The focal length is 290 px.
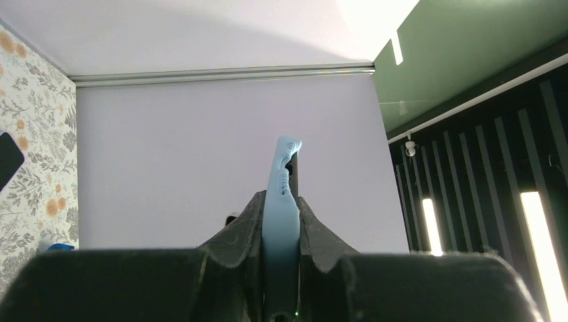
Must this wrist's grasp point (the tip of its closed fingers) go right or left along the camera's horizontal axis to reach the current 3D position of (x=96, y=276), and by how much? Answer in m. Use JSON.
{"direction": "left", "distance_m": 0.019}

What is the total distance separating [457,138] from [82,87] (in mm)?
2317

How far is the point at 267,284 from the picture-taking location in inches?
3.60

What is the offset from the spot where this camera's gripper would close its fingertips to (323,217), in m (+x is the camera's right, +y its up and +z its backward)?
(0.118, -0.143, -0.733)

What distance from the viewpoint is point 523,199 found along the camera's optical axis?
166.3cm

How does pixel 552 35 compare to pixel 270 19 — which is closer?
pixel 270 19

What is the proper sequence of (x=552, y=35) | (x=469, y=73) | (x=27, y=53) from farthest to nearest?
(x=469, y=73)
(x=552, y=35)
(x=27, y=53)

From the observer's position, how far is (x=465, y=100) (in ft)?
5.940

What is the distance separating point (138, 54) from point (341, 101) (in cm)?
62.1

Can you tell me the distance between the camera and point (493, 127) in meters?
1.875

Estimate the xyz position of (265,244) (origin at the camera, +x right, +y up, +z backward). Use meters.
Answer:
(-0.006, -0.025, -0.091)

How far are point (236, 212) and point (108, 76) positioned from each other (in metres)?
0.552

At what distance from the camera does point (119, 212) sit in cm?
80.8

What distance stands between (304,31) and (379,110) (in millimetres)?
377

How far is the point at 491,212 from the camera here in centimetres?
193.8

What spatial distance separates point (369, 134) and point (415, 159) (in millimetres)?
1895

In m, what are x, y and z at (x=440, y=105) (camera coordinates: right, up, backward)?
(1.102, 0.415, -2.034)

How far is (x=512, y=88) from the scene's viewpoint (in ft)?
5.375

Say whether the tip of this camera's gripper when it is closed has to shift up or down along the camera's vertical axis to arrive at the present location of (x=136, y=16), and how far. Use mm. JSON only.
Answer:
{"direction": "up", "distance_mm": 342}

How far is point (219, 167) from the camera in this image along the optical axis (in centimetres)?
87.4

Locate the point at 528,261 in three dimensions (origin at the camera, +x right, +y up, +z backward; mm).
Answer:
(1467, -587, -1722)

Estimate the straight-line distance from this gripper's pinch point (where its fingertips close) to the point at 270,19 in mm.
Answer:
672

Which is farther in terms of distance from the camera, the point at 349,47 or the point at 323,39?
the point at 349,47

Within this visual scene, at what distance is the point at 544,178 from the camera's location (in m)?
1.549

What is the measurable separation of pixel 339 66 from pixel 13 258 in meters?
0.962

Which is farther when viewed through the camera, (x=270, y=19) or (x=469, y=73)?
(x=469, y=73)

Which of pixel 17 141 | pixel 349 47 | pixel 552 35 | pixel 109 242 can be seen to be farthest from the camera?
pixel 552 35
